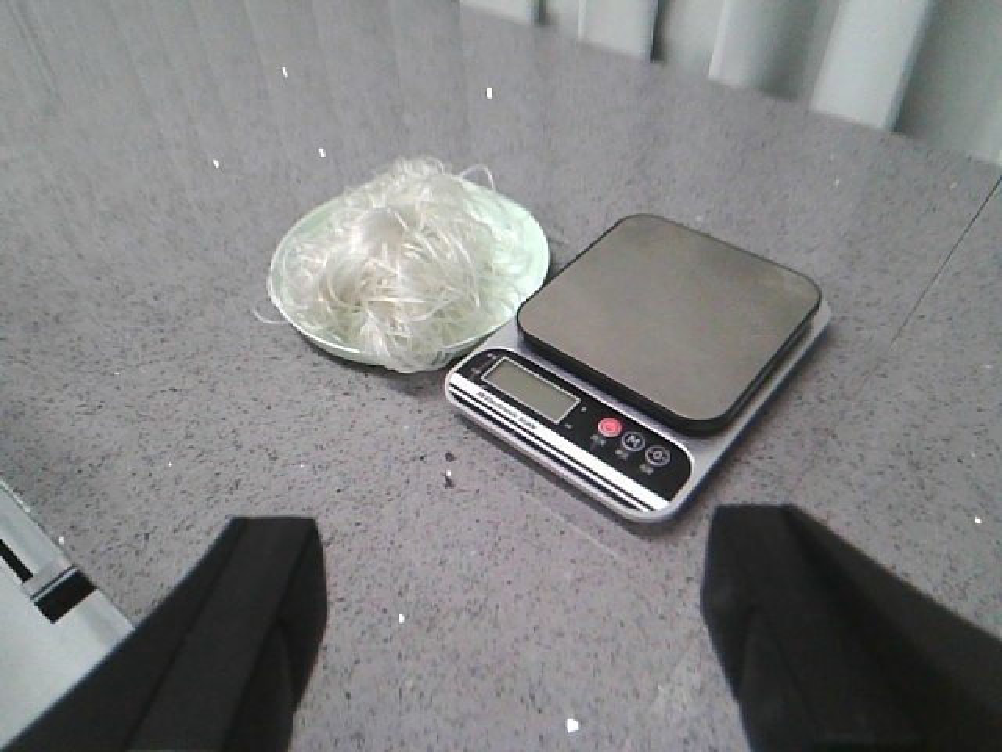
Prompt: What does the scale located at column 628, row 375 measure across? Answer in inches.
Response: 5.6

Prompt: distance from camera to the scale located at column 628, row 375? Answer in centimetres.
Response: 41.0

